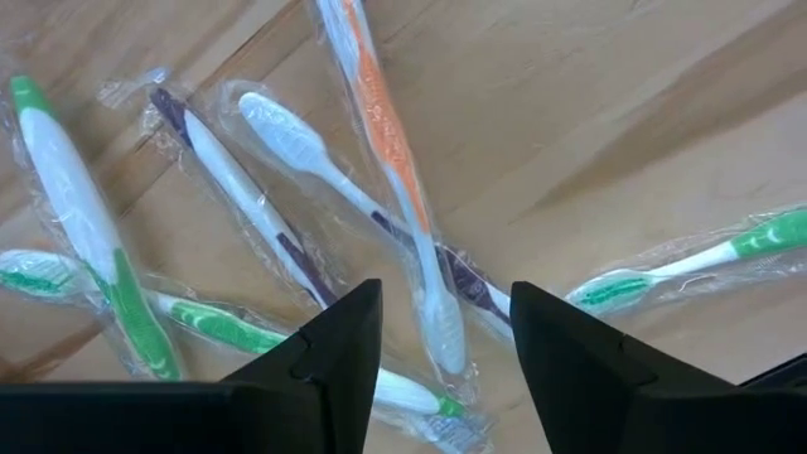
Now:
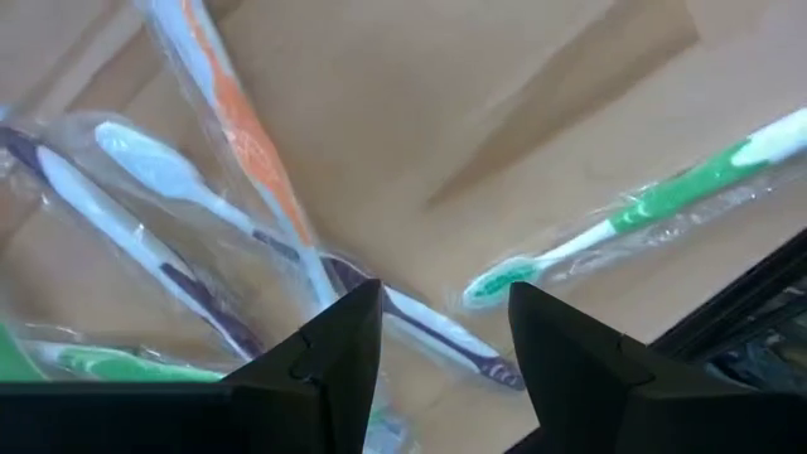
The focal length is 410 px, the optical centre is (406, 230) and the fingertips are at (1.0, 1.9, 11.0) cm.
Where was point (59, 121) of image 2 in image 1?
[209, 88]
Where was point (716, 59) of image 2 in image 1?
out of view
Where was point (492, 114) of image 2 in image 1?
[614, 123]
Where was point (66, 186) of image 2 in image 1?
[202, 148]
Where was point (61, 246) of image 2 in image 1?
[188, 205]
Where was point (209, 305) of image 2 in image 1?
[315, 279]
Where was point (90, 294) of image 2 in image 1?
[206, 254]
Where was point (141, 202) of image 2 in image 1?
[271, 171]
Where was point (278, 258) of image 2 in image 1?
[392, 241]
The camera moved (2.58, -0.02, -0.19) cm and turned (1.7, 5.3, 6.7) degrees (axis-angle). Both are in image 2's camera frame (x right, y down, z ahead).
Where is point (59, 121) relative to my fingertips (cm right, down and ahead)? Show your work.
Same point in image 1: (209, 88)
Lens distortion: small
Corrected for the turn = (209, 88) rotated by (-1.7, -5.3, -6.7) degrees = (147, 122)
Disparity in x = 147 - 59 = 88 px
Pixels from centre = 147 - 406 = -259 px
Depth = (focal length × move right - pixels from centre × move ahead) / disparity = (410 × 2.58 - (-259) × (-0.19)) / 88 = (1057.8 - 49.21) / 88 = 1008.59 / 88 = 11.5 cm
Right of the camera ≈ -9.9 cm
Down from the camera ≈ -3.1 cm
From the fingertips = (right, down, depth) - fingertips = (-9.9, -3.1, 11.5) - (1.0, 1.9, 11.0) = (-10.9, -5.0, 0.5) cm
Between the fingers? no
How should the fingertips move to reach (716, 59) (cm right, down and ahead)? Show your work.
Same point in image 1: out of view, so can't triangulate
Estimated depth ≈ 15.3 cm
Right of the camera ≈ 11.8 cm
Down from the camera ≈ -6.5 cm
From the fingertips = (right, down, depth) - fingertips = (11.8, -6.5, 15.3) - (1.0, 1.9, 11.0) = (10.8, -8.4, 4.3) cm
Between the fingers? no
